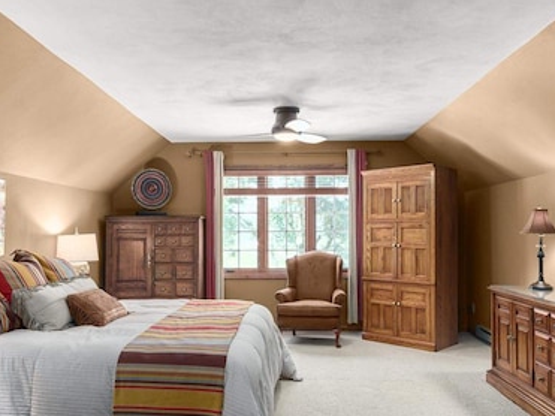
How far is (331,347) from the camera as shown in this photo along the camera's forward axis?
5.71 meters

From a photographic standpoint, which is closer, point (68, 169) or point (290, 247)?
point (68, 169)

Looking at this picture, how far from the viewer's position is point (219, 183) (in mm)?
6853

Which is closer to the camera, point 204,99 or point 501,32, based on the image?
point 501,32

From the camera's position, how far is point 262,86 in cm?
435

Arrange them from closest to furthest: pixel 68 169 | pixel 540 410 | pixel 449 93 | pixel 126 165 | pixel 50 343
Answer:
1. pixel 50 343
2. pixel 540 410
3. pixel 449 93
4. pixel 68 169
5. pixel 126 165

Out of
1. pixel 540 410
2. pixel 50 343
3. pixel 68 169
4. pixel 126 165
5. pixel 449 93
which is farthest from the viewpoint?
pixel 126 165

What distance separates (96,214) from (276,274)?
2.43 metres

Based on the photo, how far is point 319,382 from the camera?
4400 millimetres

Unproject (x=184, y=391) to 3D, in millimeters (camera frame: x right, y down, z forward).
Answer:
(-470, 930, 2587)

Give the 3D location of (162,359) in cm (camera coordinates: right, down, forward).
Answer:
(-60, 79, 265)

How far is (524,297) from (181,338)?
2.58 m

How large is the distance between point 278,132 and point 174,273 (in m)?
2.34

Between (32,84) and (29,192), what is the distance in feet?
4.96

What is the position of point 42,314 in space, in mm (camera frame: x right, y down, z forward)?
(-1478, 675, 3238)

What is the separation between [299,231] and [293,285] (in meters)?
0.96

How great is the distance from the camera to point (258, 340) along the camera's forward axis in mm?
3193

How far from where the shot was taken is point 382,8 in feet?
9.49

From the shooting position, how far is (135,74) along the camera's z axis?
4029 mm

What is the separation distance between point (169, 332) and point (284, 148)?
422 cm

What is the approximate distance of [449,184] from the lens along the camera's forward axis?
587 cm

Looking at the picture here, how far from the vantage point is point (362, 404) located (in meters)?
3.84

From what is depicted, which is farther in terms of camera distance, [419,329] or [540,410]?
[419,329]
